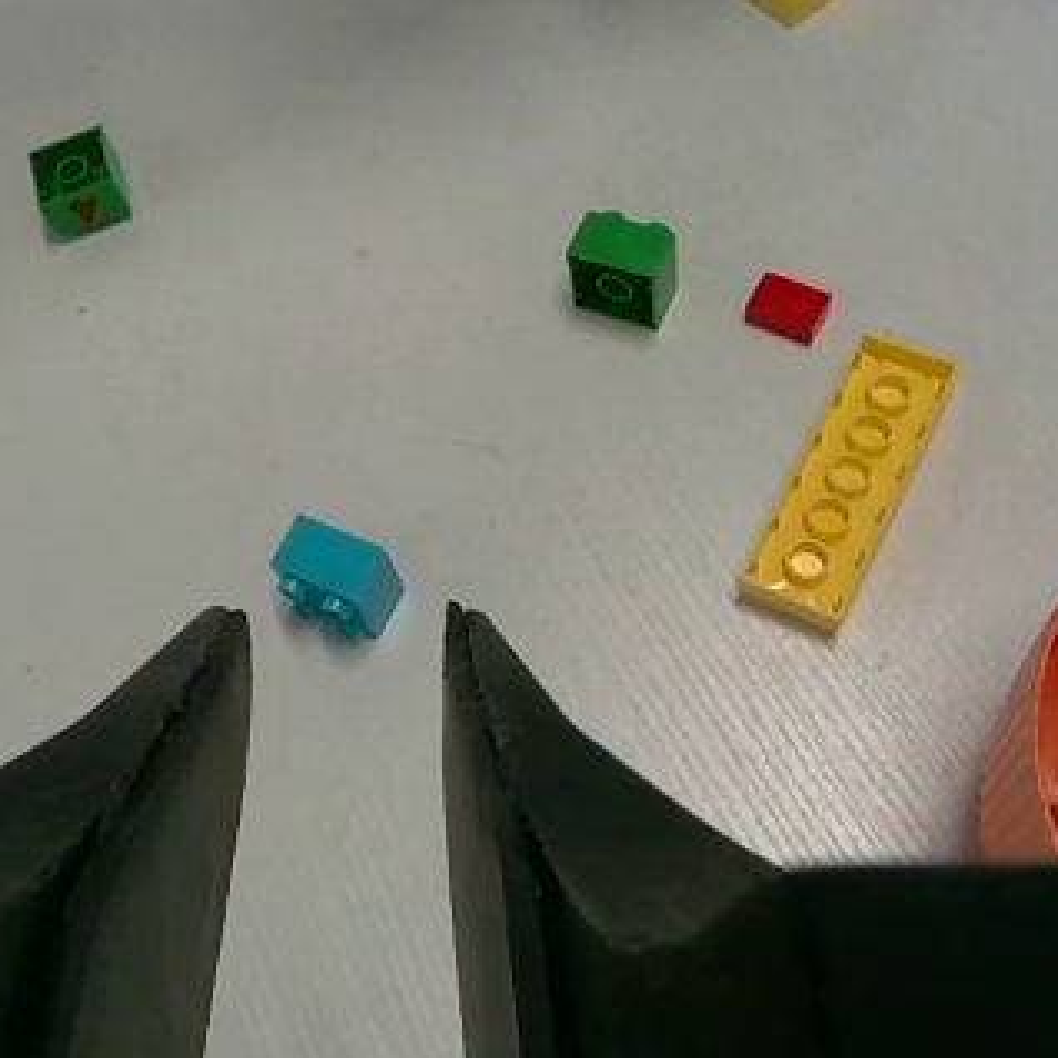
Prompt: Is the width of the green brick at (623,261) smaller than 0.05m? Return a boolean.
Response: true

Prompt: Give the horizontal direction the small red lego at (786,307) has to move in to be centred in the image.
Response: left

Prompt: In the wrist camera image, does the green brick at (623,261) need to be moved right or left to be at the small red lego at (786,307)?
Response: right

